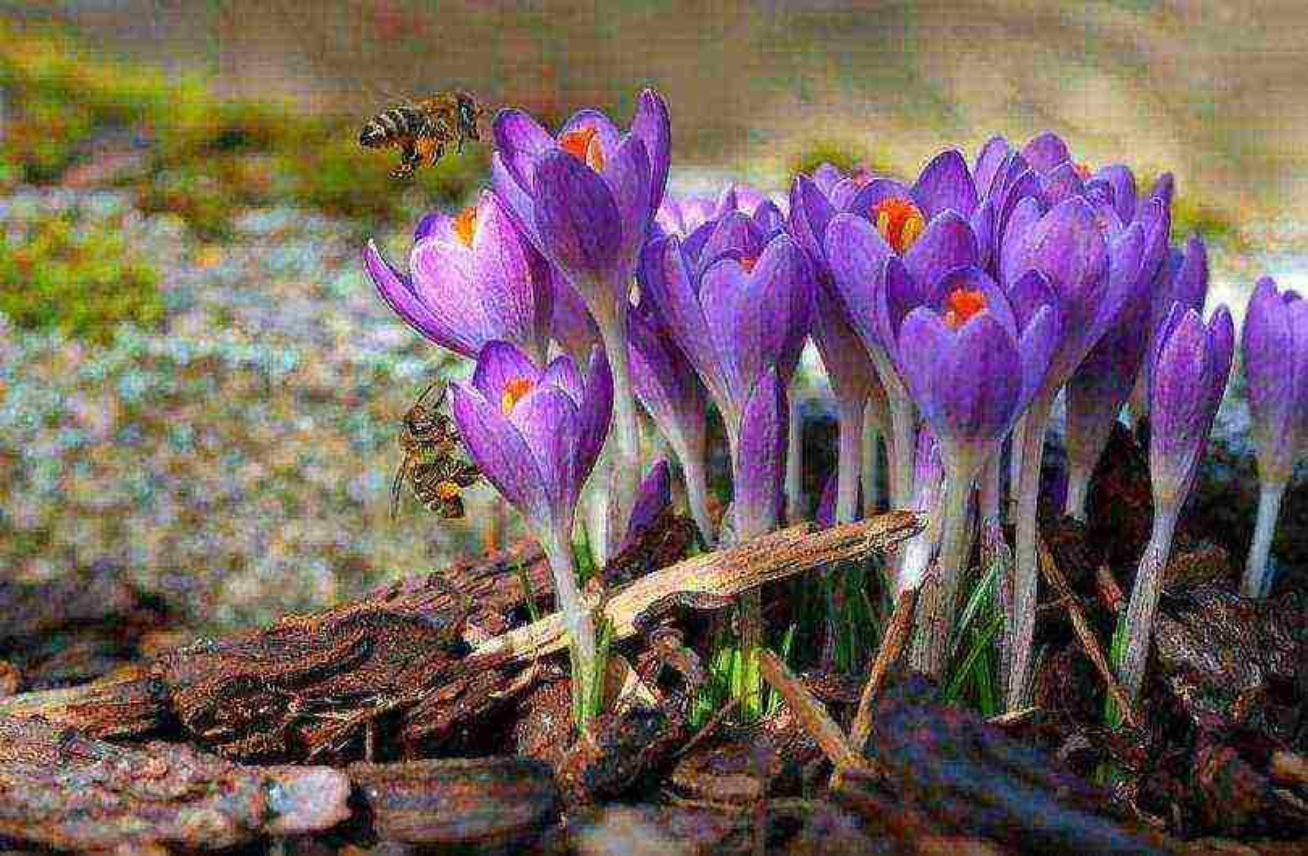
the crocus petal @ (577, 218) - width - 1.2 centimeters.
the crocus petal @ (577, 218) ↔ the crocus bloom @ (1082, 318) distance - 7.4 centimeters.
physical length of the cluster of crocuses - 13.7 centimeters.
approx. length of the tree bark piece @ (722, 577) - 6.9 centimeters.
the flower stem @ (1027, 545) measured length - 4.7 centimeters.
